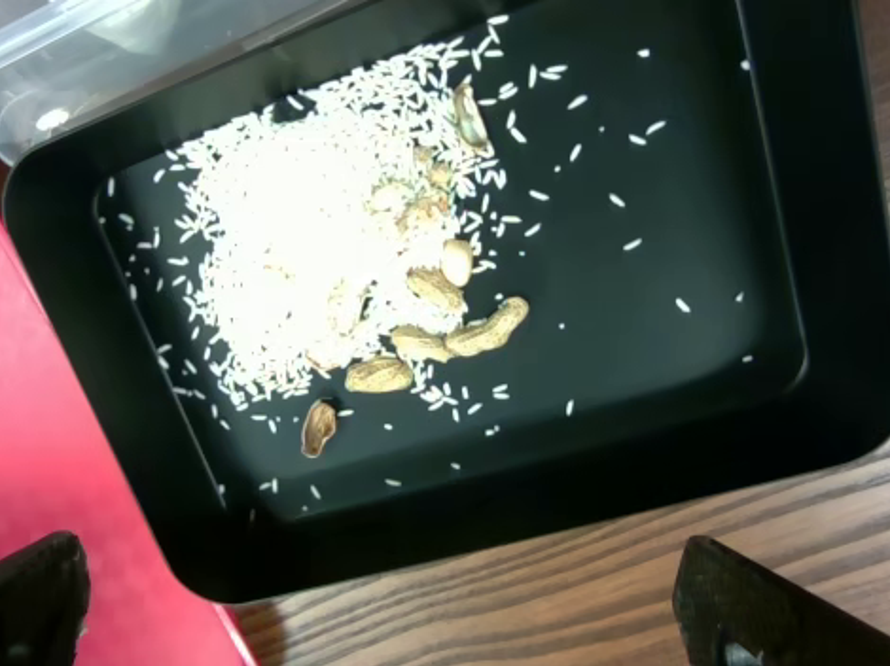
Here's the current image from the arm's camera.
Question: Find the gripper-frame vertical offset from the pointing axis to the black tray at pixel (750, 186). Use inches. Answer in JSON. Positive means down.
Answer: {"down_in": -1.2}

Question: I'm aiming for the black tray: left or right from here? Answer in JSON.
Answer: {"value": "right"}

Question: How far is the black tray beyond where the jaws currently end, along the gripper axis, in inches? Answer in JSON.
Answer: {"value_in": 5.8}

